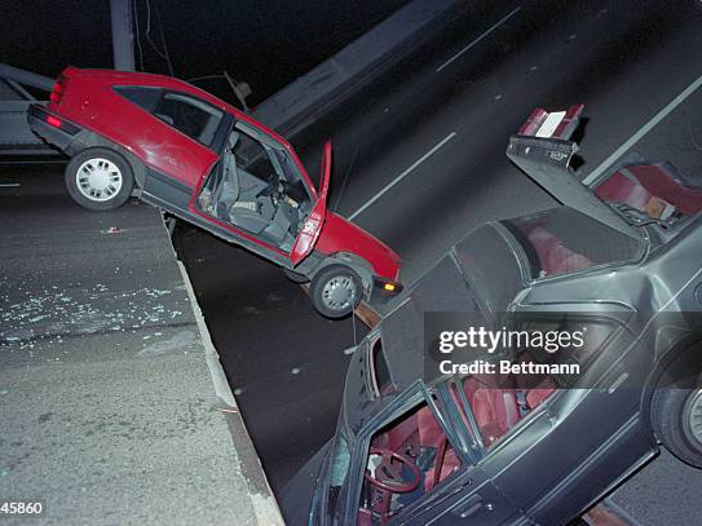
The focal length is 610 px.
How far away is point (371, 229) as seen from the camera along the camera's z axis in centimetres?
1012

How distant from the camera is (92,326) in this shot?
494 centimetres

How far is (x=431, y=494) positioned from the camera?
3536 mm

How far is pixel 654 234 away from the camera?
12.1 feet

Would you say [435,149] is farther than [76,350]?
Yes

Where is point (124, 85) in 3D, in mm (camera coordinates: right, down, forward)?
(-2730, -2137, 7333)

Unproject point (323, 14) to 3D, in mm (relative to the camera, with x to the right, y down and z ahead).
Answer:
(-921, -8428, 20612)

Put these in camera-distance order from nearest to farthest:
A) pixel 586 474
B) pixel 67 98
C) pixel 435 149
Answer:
1. pixel 586 474
2. pixel 67 98
3. pixel 435 149

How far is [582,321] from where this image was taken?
11.7 feet

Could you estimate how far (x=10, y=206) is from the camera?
8234 millimetres

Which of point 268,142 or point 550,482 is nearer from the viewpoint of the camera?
point 550,482

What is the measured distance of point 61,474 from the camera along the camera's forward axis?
10.9ft

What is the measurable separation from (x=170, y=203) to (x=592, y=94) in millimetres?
8539

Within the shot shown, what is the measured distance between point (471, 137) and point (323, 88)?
20.0ft

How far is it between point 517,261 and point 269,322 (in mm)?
4712

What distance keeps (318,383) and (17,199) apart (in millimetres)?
5172

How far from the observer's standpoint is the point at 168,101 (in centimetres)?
748

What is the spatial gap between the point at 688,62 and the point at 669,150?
11.9 ft

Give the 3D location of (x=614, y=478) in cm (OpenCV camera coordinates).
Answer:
(150, 122, 344)

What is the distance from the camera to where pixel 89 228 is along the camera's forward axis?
7.45 metres

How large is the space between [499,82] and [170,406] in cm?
1233

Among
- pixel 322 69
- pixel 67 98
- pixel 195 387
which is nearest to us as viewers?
pixel 195 387

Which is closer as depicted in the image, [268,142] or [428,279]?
[428,279]
